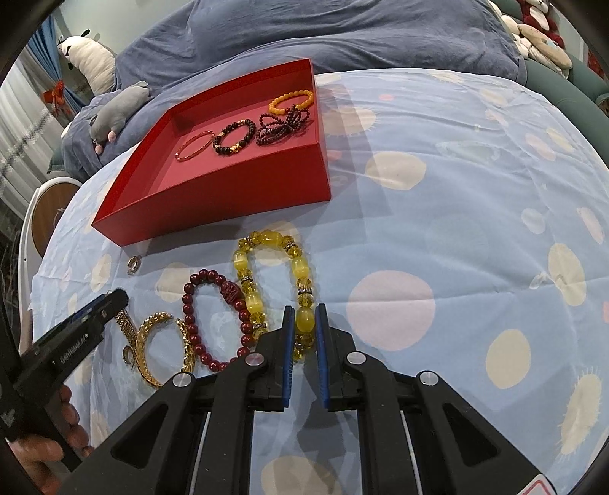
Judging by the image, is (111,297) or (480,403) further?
(111,297)

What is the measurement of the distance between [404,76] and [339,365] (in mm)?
380

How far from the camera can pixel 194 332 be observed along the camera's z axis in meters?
0.136

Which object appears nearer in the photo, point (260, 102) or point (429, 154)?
point (429, 154)

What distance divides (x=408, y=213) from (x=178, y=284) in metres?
0.174

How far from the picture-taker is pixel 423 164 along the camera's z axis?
16.0 centimetres

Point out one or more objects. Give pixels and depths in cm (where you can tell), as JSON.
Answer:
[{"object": "dark red bead bracelet", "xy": [213, 320]}, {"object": "gold chain bracelet", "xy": [152, 342]}, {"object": "red tray", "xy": [228, 201], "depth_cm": 16.0}, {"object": "yellow bead bracelet", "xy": [272, 281]}]

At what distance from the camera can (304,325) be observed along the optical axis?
122 mm

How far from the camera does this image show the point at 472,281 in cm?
11.1

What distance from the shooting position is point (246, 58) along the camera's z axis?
66.4 cm

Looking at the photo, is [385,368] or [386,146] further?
[386,146]

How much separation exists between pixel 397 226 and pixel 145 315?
20.2cm

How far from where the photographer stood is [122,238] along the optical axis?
19.5 cm

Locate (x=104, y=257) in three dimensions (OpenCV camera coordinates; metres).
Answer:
(-0.253, 0.002, 0.215)

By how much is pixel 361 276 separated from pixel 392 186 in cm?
7.4

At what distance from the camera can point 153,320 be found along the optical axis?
0.149 m

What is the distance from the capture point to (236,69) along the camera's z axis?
25.01 inches

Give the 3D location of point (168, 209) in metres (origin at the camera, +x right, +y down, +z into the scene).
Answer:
(-0.109, -0.037, 0.162)
